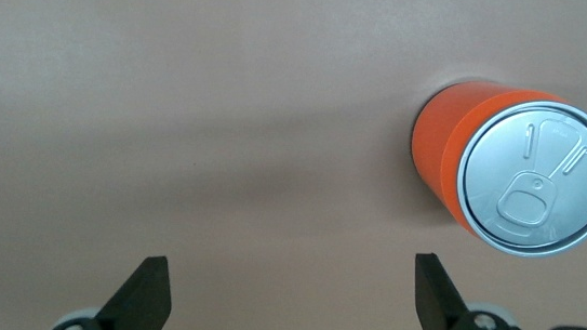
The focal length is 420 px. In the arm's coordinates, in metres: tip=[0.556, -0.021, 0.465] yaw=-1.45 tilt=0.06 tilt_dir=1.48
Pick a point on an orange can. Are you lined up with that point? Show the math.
Orange can: pixel (511, 165)
Going straight down, the gripper lands at: (327, 115)
Error right in the picture ≈ 0.196 m
Error up in the picture ≈ -0.029 m
Picture right, in the arm's axes = (cos(yaw), sin(yaw)) = (cos(-1.45), sin(-1.45)) = (0.121, -0.993)
Picture up, in the arm's axes = (-sin(yaw), cos(yaw)) = (0.993, 0.121)
Move = error right × picture right + error up × picture up = 0.196 × (0.121, -0.993) + (-0.029) × (0.993, 0.121) = (-0.005, -0.198) m
Goal = tip + move = (0.556, -0.021) + (-0.005, -0.198) = (0.551, -0.219) m
Distance to move = √((-0.005)² + (-0.198)²) = 0.198 m
Lined up (within 0.02 m)? 0.198 ≥ 0.02, so no
